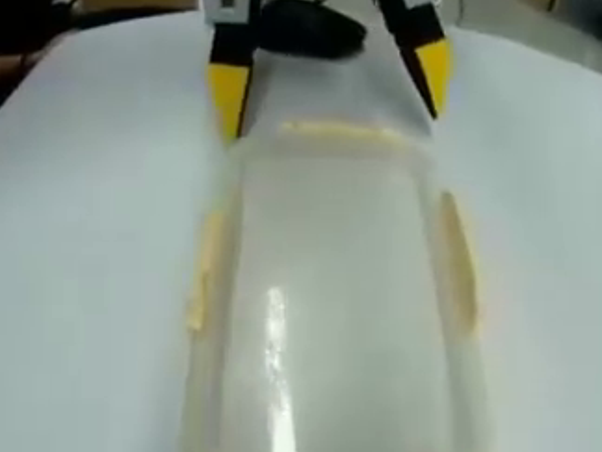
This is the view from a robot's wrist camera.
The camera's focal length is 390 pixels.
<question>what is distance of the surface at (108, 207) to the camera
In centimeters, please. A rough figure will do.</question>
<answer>The camera is 19cm from the surface at (108, 207).</answer>
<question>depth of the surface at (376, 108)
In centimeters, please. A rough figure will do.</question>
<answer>That's 25cm.</answer>
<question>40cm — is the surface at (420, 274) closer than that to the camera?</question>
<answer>Yep</answer>
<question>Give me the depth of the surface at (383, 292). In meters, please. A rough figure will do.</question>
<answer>The surface at (383, 292) sits about 0.16m away.</answer>
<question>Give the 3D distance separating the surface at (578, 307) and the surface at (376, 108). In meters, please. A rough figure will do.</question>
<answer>Best guess: 0.17m.</answer>
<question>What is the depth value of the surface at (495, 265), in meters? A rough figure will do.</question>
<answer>0.18m.</answer>
